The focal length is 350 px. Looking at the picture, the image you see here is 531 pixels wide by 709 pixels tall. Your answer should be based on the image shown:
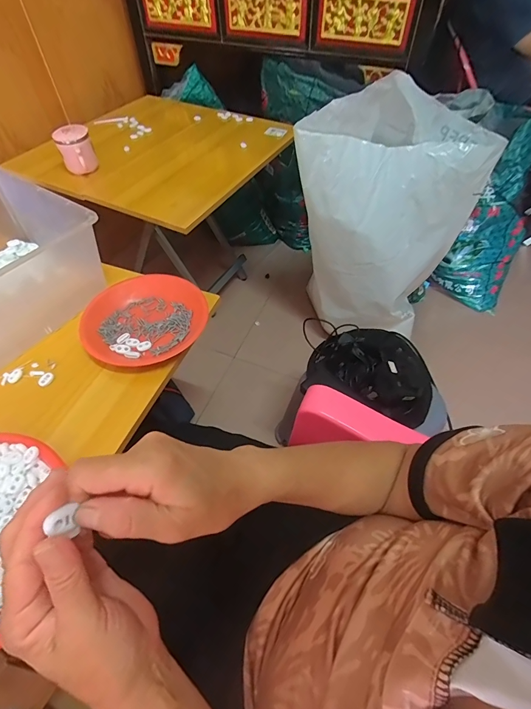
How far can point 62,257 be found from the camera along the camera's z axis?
65.9 cm

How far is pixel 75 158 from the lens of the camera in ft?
2.618

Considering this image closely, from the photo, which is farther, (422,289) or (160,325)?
(422,289)

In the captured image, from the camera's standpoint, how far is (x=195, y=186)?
1.203m

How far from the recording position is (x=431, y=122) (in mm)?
754

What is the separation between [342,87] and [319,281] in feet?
1.858

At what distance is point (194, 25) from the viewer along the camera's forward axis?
1018 mm

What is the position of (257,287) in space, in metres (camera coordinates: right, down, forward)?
(-0.028, -0.247, 1.317)

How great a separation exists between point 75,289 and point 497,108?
1091 mm

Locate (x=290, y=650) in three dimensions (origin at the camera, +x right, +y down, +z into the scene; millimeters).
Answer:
(20, 237, 284)

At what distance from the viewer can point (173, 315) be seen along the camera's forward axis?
58.9cm

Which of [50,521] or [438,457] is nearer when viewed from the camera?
[50,521]

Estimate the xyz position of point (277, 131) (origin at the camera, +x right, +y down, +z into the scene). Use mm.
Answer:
(35, -618, 984)

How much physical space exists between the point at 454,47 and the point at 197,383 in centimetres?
121.3

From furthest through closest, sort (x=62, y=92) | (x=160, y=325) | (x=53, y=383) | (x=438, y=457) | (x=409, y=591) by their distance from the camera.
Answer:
1. (x=62, y=92)
2. (x=160, y=325)
3. (x=53, y=383)
4. (x=438, y=457)
5. (x=409, y=591)

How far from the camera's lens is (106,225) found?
1033mm

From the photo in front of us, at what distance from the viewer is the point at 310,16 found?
3.012ft

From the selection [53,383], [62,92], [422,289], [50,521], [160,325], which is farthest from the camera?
[422,289]

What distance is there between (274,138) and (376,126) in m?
0.329

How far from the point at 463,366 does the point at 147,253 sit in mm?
1549

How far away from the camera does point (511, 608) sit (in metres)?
0.186

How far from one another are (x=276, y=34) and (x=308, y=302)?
0.767 metres

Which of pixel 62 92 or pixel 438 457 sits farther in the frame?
pixel 62 92
